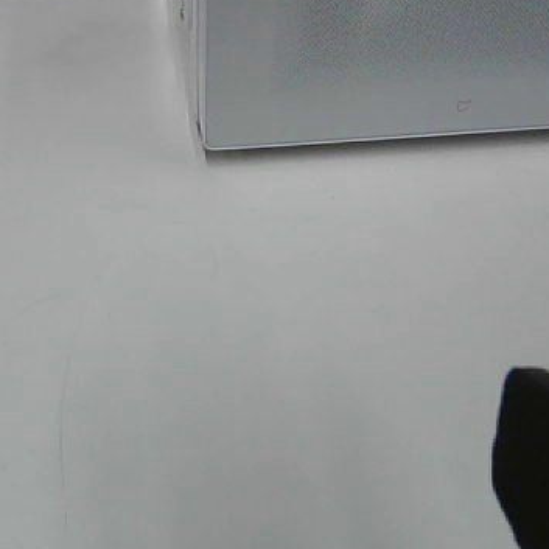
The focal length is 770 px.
(1) Along the approach direction, how far is the microwave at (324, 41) past the fingertips?
a: 248 mm b: 562 mm c: 373 mm
Solution: c
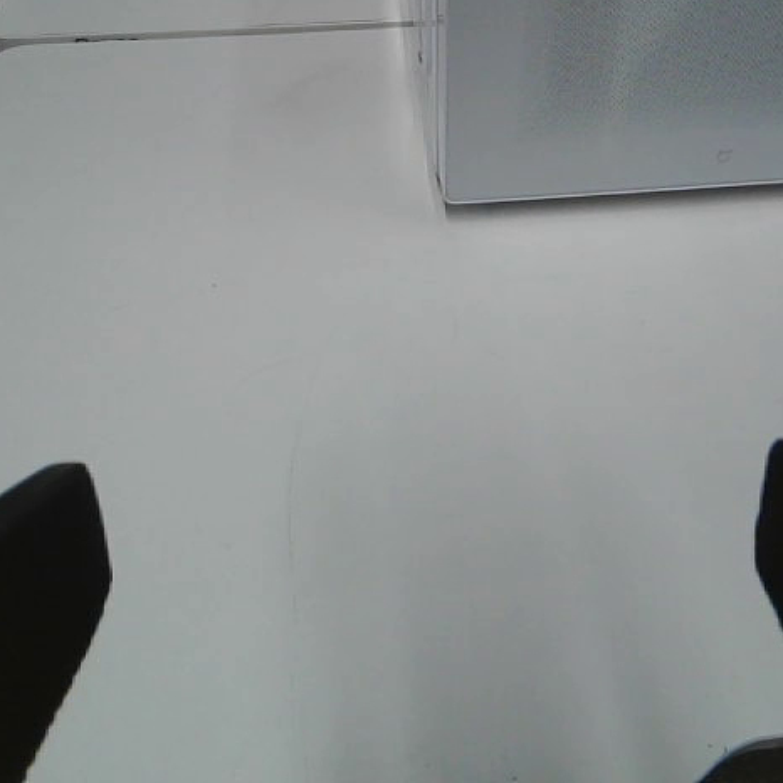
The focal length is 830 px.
(2) Along the approach direction, how far is the microwave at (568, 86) past the fingertips?
a: 712 mm b: 373 mm
Solution: b
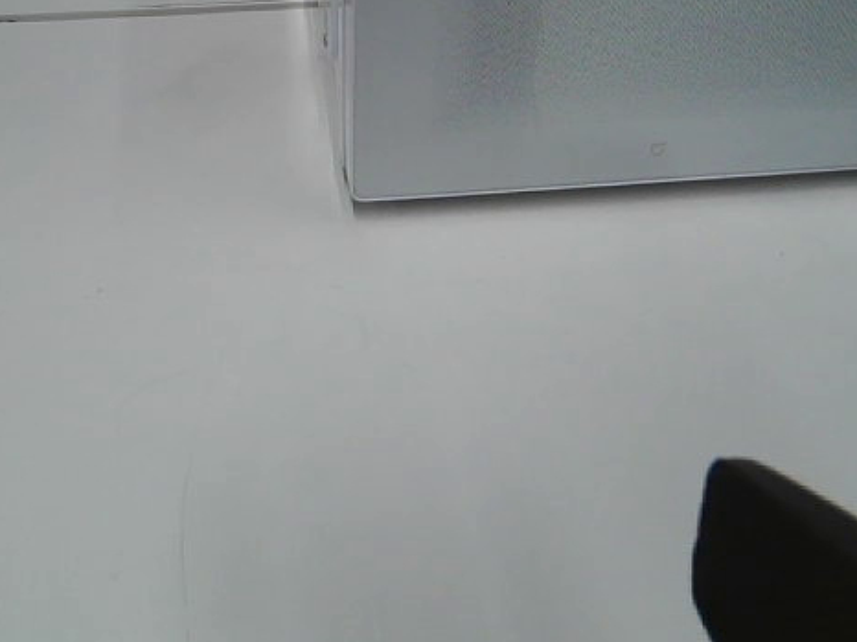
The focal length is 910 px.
(3) Along the approach direction, how far is the microwave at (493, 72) past the fingertips?
a: 373 mm b: 185 mm c: 1511 mm d: 750 mm
Solution: a
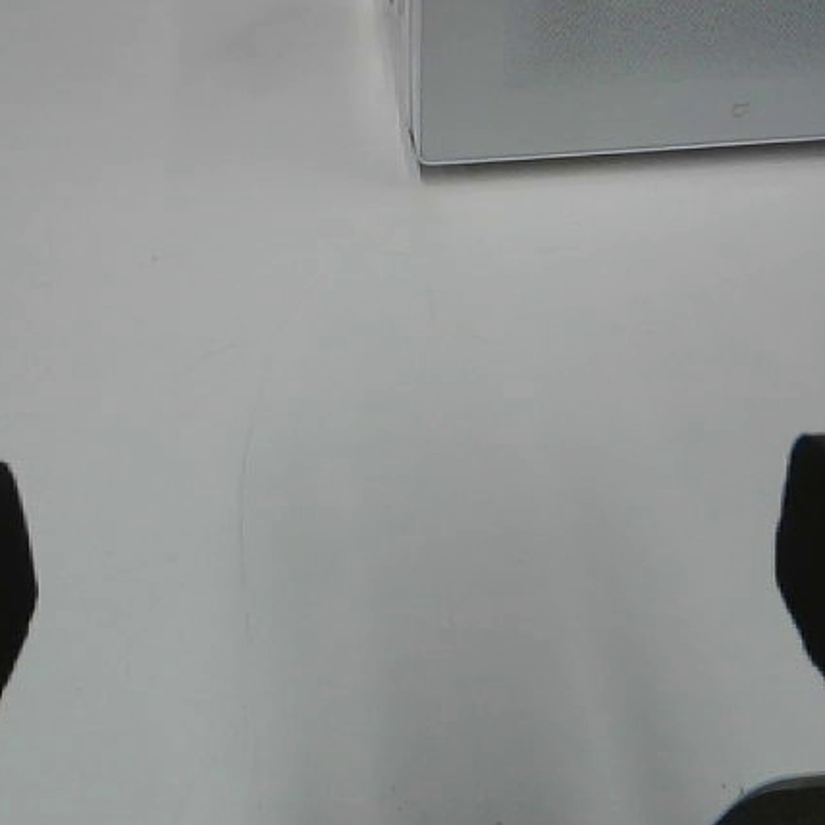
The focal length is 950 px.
(4) Along the approach direction, how far is the microwave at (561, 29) past the fingertips?
a: 128 mm b: 639 mm c: 218 mm d: 373 mm
Solution: d
